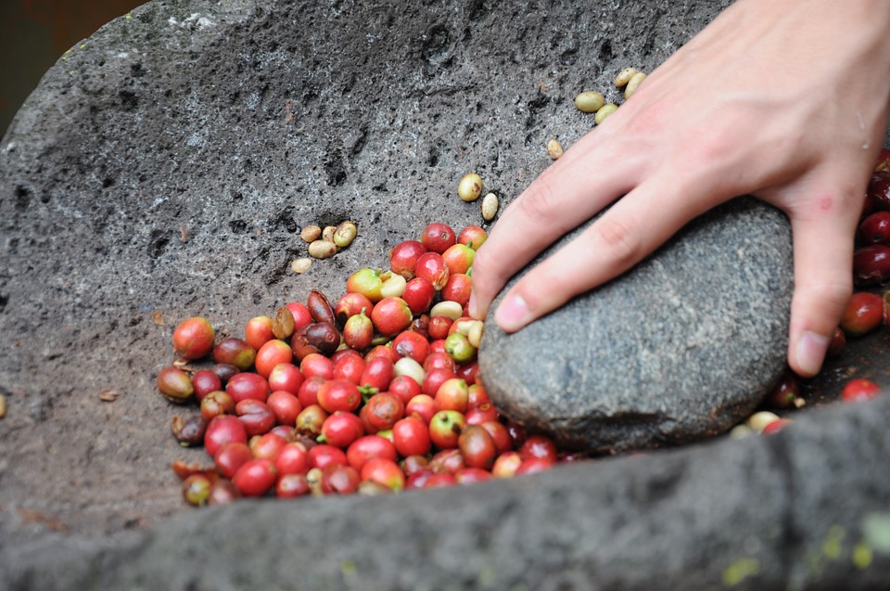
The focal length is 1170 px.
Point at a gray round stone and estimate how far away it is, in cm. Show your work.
Position in the image: (657, 340)
Edges: (507, 415), (791, 270)
Size in the image = √((791 − 507)² + (415 − 270)²) = 319 px
Actual size ≈ 11.5 cm
Depth = focal length × actual size ÷ size in the image = 1170 × 11.5 ÷ 319 = 42.2 cm
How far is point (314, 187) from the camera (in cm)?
56.1
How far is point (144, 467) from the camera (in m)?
0.434
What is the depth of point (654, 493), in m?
0.309
